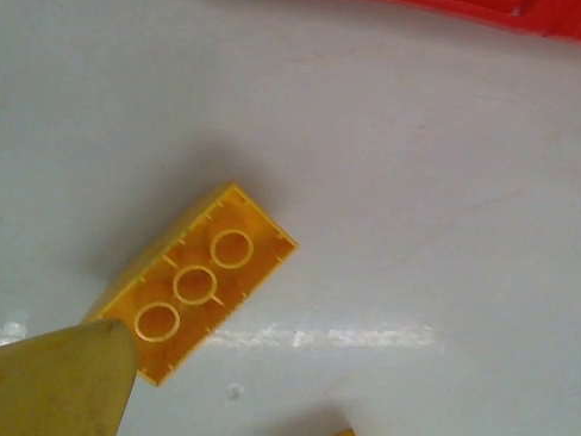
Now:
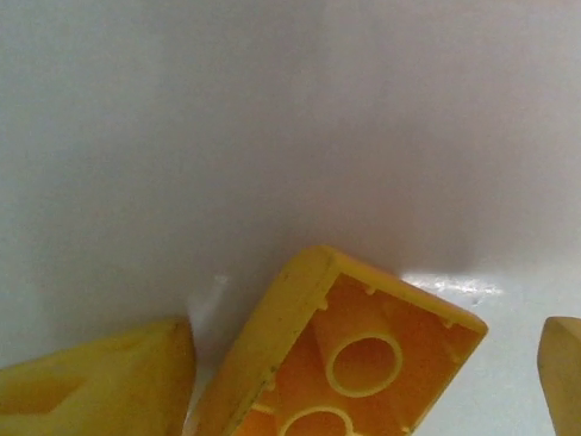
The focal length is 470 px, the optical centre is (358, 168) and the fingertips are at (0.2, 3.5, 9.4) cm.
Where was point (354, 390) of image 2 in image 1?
[223, 262]
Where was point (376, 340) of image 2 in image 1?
[241, 236]
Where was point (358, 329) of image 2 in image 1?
[233, 226]
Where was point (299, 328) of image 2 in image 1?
[204, 214]
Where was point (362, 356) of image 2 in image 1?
[231, 244]
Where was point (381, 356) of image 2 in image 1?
[241, 246]
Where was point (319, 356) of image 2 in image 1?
[207, 239]
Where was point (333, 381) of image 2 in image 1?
[213, 253]
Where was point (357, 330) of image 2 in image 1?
[233, 227]
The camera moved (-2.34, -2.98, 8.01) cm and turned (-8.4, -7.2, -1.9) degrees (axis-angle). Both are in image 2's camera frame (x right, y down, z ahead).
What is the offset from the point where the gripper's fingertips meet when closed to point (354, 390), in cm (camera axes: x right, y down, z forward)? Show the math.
Match in image 1: (223, 262)
Lens distortion: small
Without the rotation = (223, 262) rotated by (8.4, 7.2, 1.9) degrees = (285, 187)
Parallax in y = 187 − 390 = -203 px
Pixels from centre = 187 − 168 = 19 px
Depth = (focal length × move down − pixels from centre × move ahead) ÷ parallax = (470 × (-2.98) − 19 × 8.01) ÷ (-203) = (-1400.6 − 152.19) ÷ (-203) = -1552.79 ÷ (-203) = 7.6 cm
Right of the camera = (x − centre x) × depth ÷ focal length = (354 − 358) × 7.6 ÷ 470 = -0.1 cm
Down from the camera = (y − centre y) × depth ÷ focal length = (390 − 168) × 7.6 ÷ 470 = 3.6 cm
From the fingertips = (right, down, depth) − fingertips = (-0.1, 3.6, 7.6) − (0.2, 3.5, 9.4) = (-0.3, 0.1, -1.8) cm
Would closing now pinch that exact spot? yes
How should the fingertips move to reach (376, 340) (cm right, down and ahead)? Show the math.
Match in image 1: (241, 236)
Lens distortion: small
Without the rotation = (241, 236) rotated by (8.4, 7.2, 1.9) degrees = (302, 163)
Parallax in y = 163 − 340 = -177 px
Pixels from centre = 163 − 168 = -5 px
Depth = (focal length × move down − pixels from centre × move ahead) ÷ parallax = (470 × (-2.98) − (-5) × 8.01) ÷ (-177) = (-1400.6 − (-40.05)) ÷ (-177) = -1360.55 ÷ (-177) = 7.7 cm
Right of the camera = (x − centre x) × depth ÷ focal length = (376 − 358) × 7.7 ÷ 470 = 0.3 cm
Down from the camera = (y − centre y) × depth ÷ focal length = (340 − 168) × 7.7 ÷ 470 = 2.8 cm
From the fingertips = (right, down, depth) − fingertips = (0.3, 2.8, 7.7) − (0.2, 3.5, 9.4) = (0.1, -0.7, -1.7) cm
Would closing now pinch that exact spot? maybe
